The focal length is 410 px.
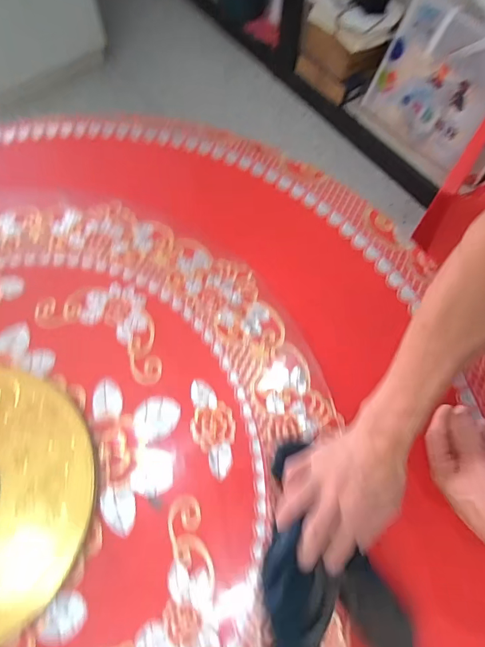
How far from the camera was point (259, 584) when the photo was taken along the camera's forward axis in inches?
19.26

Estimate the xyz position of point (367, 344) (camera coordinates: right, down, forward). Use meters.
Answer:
(0.196, 0.033, 0.660)

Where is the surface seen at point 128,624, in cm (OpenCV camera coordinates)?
(-13.1, 34.4, 46.4)

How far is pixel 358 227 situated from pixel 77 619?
67.7 centimetres

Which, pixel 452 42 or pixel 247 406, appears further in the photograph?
pixel 452 42

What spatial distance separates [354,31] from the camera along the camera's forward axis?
145.6 cm

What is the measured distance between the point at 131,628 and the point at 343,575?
248 millimetres

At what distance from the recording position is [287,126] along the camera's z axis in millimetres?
1658

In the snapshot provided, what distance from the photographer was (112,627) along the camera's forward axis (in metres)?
0.462

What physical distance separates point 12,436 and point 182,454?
0.228 metres

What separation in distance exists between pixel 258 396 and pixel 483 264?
12.25 inches

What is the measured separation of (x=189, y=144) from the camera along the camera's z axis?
2.575ft

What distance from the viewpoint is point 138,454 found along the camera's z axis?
1.768ft

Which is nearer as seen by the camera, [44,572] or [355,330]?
[44,572]

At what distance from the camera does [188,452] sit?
547mm

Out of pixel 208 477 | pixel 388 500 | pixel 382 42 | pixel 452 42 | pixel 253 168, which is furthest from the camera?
pixel 382 42

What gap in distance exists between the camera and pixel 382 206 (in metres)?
1.620

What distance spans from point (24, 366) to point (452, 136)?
59.77 inches

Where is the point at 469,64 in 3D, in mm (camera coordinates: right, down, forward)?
(681, -780, 1266)

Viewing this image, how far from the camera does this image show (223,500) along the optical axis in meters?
0.522

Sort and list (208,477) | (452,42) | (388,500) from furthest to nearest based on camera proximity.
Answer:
1. (452,42)
2. (208,477)
3. (388,500)

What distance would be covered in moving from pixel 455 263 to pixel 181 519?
427mm
